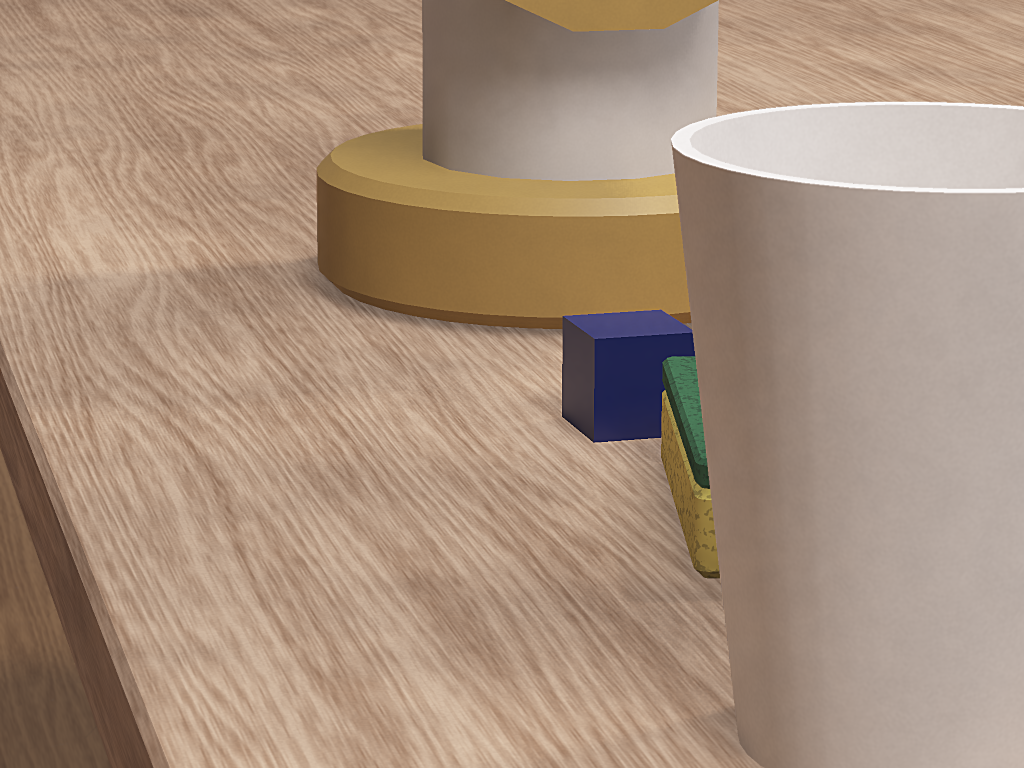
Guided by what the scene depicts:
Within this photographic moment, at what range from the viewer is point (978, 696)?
0.491 m

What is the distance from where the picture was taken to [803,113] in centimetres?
53.7

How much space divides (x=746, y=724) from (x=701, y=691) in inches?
1.32

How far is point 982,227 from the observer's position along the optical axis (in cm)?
46.2

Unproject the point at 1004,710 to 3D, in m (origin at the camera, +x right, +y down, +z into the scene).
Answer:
(0.079, 0.052, 0.493)

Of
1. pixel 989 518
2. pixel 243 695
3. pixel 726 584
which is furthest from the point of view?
pixel 243 695

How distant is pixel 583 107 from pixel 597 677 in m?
0.298

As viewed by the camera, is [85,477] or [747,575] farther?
[85,477]

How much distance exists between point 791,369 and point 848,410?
0.011 metres

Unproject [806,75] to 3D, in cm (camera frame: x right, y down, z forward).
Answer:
(12.1, -12.7, 127.1)

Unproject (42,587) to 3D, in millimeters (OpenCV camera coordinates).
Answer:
(-404, 175, 2662)

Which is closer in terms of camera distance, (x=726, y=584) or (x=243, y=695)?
(x=726, y=584)

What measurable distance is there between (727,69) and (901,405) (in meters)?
0.824

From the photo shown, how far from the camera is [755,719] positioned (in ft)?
1.681

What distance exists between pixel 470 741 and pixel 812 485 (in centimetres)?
8.1

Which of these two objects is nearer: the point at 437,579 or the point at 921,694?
the point at 921,694

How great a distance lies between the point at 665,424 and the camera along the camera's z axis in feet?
2.232

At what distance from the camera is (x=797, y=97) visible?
3.982 ft

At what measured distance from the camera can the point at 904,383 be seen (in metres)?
0.472

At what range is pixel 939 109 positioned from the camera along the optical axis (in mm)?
541

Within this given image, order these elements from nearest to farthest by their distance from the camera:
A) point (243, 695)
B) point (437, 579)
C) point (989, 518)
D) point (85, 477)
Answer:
point (989, 518)
point (243, 695)
point (437, 579)
point (85, 477)

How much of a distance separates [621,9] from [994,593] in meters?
0.348

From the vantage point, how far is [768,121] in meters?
0.533
